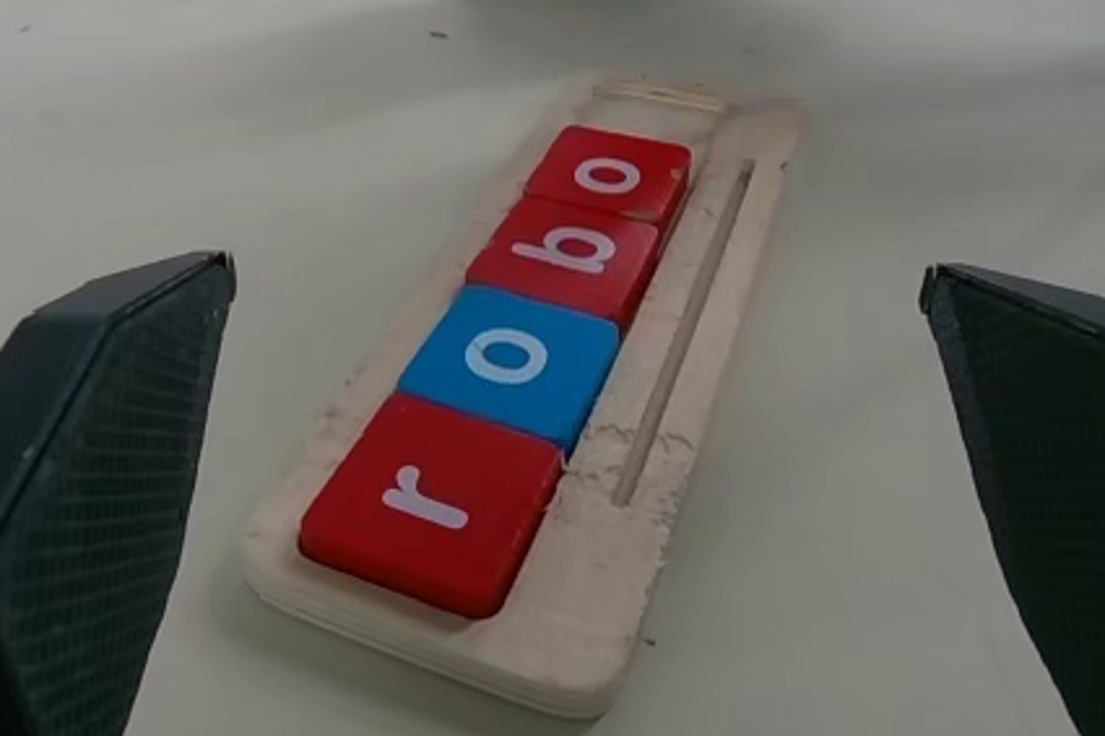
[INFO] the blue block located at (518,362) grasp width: 0.031m.
